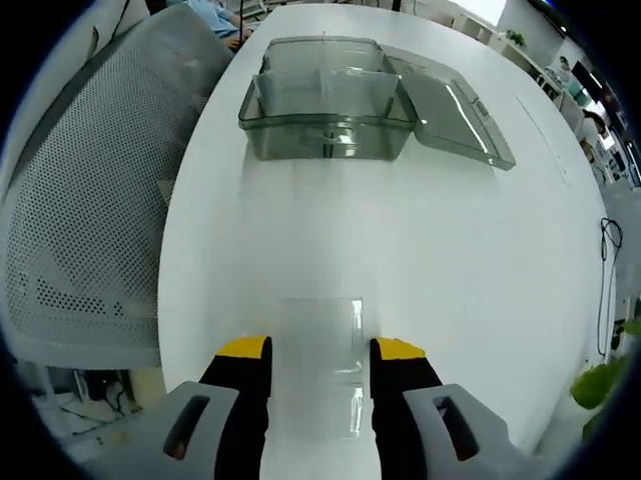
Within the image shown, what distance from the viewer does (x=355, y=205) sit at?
144 millimetres

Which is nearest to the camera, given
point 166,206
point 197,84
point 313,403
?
point 313,403

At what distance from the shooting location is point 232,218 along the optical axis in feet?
0.46

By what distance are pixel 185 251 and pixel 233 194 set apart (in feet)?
0.19

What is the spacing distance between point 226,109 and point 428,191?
0.21 meters

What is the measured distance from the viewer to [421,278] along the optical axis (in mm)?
130

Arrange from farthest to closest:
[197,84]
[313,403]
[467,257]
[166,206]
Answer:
[197,84] > [166,206] > [467,257] > [313,403]

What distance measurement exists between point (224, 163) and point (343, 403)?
20.0 cm

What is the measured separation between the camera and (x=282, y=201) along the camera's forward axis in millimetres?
145

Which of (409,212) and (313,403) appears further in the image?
(409,212)

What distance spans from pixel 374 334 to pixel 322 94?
0.18 m

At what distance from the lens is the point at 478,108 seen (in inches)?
5.84

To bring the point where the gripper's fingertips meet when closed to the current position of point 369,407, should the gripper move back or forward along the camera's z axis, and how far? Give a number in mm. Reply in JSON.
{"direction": "back", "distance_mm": 18}

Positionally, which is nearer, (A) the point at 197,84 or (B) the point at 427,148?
(B) the point at 427,148

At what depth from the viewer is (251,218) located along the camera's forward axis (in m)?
0.14

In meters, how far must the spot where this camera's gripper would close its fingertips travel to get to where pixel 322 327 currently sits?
0.01

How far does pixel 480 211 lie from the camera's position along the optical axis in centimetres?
14.4

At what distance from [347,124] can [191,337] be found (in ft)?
0.57

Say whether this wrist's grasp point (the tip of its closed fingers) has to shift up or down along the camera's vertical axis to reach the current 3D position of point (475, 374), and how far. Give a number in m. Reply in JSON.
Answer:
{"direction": "down", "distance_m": 0.040}

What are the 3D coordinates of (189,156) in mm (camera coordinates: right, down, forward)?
(-123, -83, 158)

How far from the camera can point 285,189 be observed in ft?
0.48

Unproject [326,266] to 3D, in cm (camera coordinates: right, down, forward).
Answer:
(0.3, 1.4, 13.3)

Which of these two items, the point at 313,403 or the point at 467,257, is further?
the point at 467,257

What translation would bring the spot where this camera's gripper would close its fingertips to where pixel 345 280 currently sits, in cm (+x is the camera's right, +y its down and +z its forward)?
(1.1, -3.9, 0.5)

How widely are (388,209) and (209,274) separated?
0.435ft

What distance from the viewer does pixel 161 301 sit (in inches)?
4.90

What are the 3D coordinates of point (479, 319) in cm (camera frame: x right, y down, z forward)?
(12.0, 5.7, 12.1)
